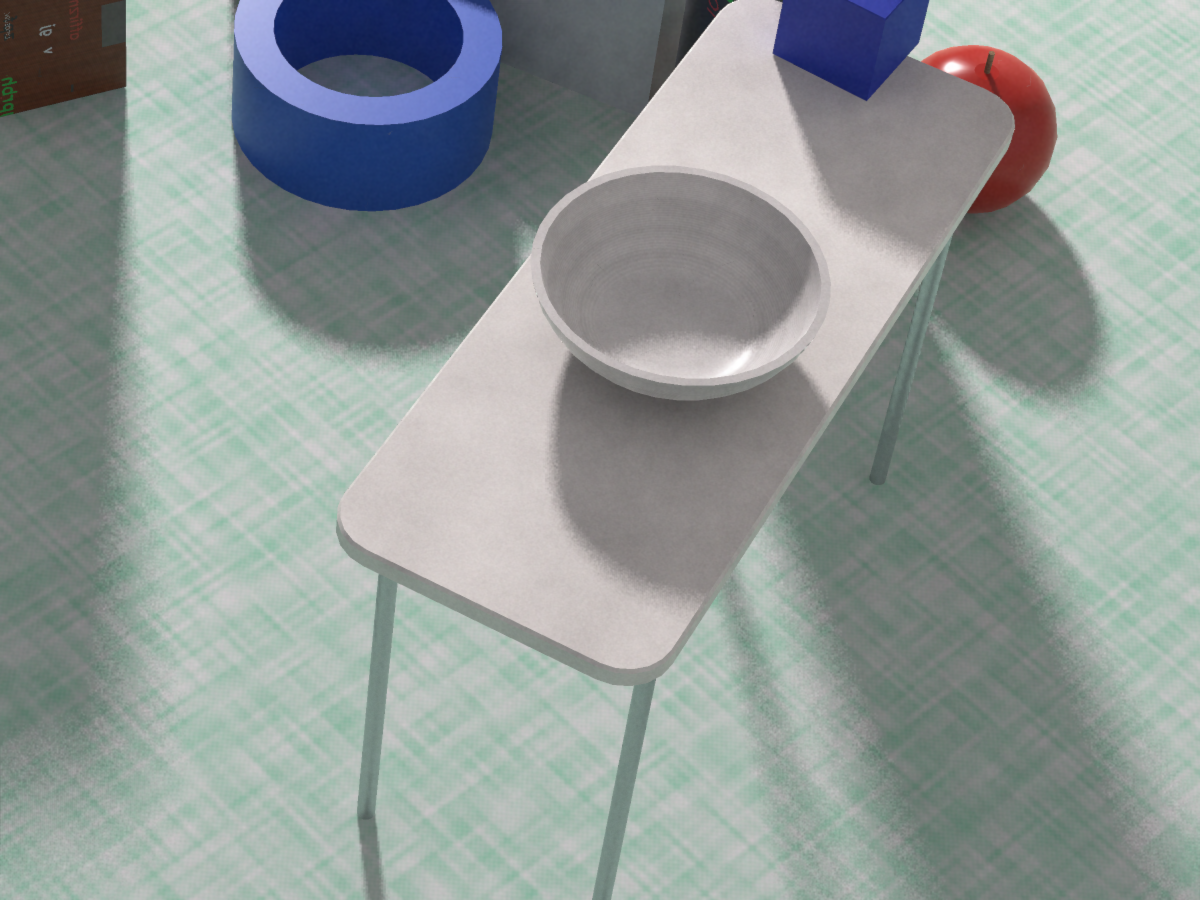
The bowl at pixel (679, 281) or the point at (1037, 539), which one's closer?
That would be the bowl at pixel (679, 281).
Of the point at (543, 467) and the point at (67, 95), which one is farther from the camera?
The point at (67, 95) is more distant.
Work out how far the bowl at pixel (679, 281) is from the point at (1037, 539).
Approximately 0.25 m.
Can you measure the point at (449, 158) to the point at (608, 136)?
Approximately 0.08 m.
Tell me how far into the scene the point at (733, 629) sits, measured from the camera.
It's roughly 1.18 m from the lens.
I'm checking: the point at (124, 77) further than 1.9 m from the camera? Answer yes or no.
No
